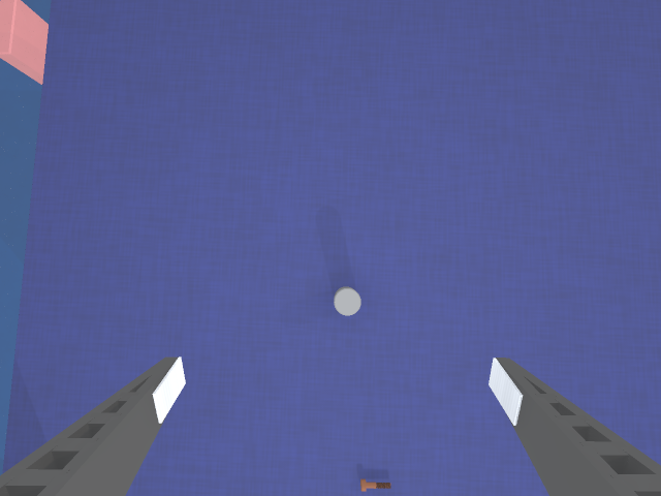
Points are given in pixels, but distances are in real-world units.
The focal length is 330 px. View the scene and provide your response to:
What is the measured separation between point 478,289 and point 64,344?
506 millimetres

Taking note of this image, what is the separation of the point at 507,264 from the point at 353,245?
18.8cm

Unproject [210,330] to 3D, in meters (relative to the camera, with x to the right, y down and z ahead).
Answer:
(-0.146, 0.099, 0.402)

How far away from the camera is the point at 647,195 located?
407 mm

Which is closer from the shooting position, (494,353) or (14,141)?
(494,353)

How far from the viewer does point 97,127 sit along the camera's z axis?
0.425m

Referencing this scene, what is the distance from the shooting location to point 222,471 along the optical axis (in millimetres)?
389

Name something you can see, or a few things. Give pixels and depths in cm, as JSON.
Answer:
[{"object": "bolt", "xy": [373, 485], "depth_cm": 37.7}, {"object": "cylinder", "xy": [347, 301], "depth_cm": 35.2}]

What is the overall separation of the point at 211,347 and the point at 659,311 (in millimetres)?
537

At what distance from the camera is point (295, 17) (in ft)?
1.421

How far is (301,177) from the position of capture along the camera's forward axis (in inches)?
16.37

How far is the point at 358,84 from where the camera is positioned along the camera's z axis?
0.424 meters

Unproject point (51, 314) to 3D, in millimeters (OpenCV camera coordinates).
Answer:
(-342, 81, 407)

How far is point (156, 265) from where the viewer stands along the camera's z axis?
0.410 m

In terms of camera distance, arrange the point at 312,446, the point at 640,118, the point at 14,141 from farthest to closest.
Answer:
the point at 14,141 → the point at 640,118 → the point at 312,446

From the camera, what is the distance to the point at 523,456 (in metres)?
0.385

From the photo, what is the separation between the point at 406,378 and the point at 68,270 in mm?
433

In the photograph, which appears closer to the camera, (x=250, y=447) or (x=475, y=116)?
(x=250, y=447)
